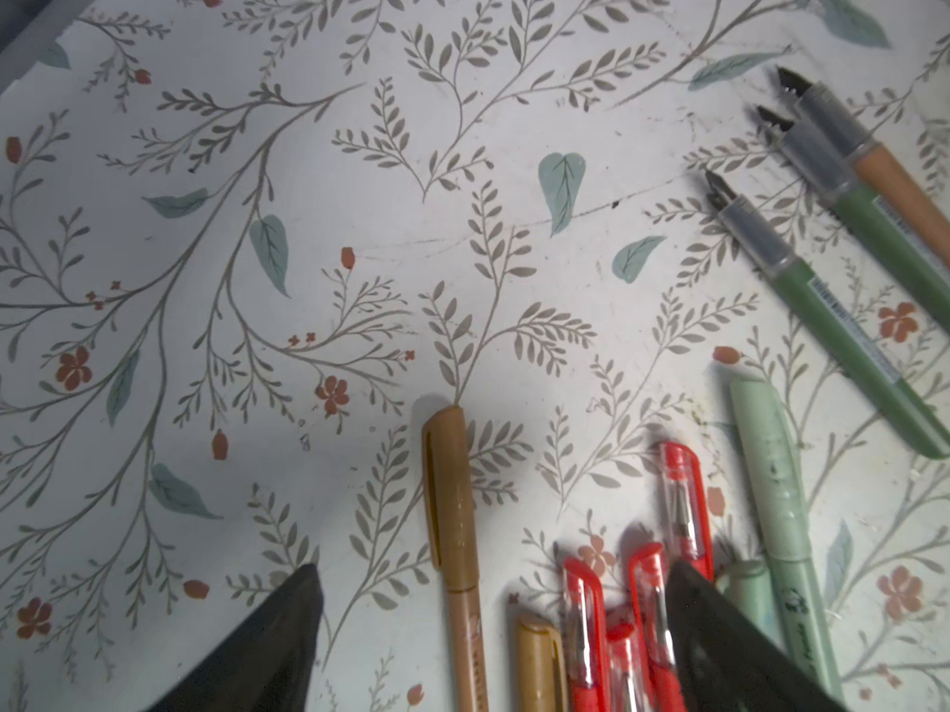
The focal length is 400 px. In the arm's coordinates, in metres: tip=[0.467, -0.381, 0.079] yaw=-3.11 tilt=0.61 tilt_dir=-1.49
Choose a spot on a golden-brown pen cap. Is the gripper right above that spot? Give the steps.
Golden-brown pen cap: at (449, 498)
Where the gripper would land: (495, 524)
Offset right in the image ≈ -0.016 m
Offset up in the image ≈ 0.011 m
Image right, in the arm's axes = (cos(yaw), sin(yaw)) = (cos(-3.11), sin(-3.11)) = (-1.000, -0.032)
Image up, in the arm's axes = (-sin(yaw), cos(yaw)) = (0.032, -1.000)
Move = offset right × image right + offset up × image up = -0.016 × (-1.000, -0.032) + 0.011 × (0.032, -1.000) = (0.016, -0.010) m
Target = tip + move = (0.467, -0.381) + (0.016, -0.010) = (0.483, -0.391) m
Length of the move = √(0.016² + (-0.010)²) = 0.019 m
Lined up (within 0.02 m)? 0.019 < 0.02, so yes
